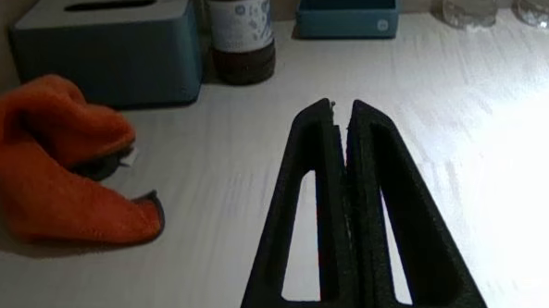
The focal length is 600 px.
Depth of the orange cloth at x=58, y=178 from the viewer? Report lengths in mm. around 419 millimetres
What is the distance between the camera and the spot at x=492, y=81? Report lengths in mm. around 586 millimetres
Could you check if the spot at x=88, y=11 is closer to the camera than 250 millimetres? nope
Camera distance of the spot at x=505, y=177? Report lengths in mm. around 455 millimetres
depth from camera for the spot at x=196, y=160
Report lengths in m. around 0.505 metres
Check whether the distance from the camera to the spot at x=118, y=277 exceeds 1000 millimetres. nope
